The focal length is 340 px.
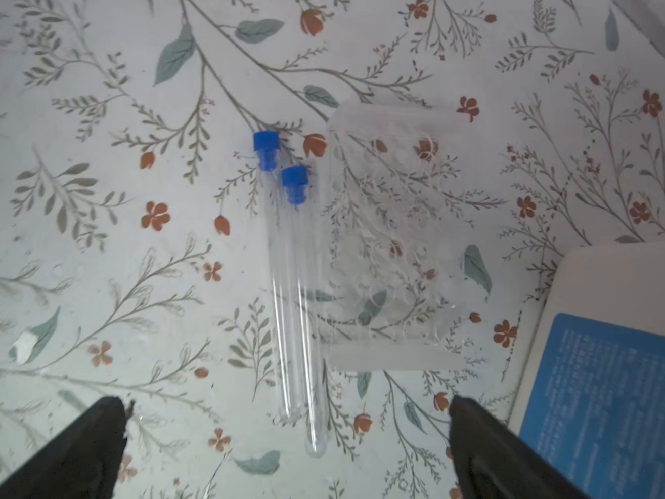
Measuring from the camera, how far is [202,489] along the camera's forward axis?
200 mm

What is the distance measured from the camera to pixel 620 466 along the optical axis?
0.180 metres

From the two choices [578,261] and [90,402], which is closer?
[90,402]

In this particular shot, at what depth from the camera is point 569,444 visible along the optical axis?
0.666 ft

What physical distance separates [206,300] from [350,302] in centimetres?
8.9

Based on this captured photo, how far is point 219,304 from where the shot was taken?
0.199 meters

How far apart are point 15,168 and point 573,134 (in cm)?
36.0

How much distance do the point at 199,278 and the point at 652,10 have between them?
39.5 centimetres

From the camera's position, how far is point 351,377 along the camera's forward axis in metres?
0.222

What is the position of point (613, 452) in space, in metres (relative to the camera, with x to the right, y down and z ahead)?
(0.128, 0.087, 0.183)

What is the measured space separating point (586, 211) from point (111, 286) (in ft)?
1.042

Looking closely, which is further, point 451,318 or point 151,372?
point 451,318

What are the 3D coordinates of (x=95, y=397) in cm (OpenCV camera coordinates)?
(-13.5, 7.9, 18.2)

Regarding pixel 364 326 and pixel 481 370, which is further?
pixel 481 370

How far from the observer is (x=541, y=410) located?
0.733ft

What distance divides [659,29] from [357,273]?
297 millimetres

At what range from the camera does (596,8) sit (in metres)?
0.262

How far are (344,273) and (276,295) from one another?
0.145 feet

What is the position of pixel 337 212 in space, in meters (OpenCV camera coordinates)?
(0.002, -0.023, 0.216)

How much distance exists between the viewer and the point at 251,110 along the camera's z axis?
0.200 meters

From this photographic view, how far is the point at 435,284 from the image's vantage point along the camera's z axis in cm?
23.5
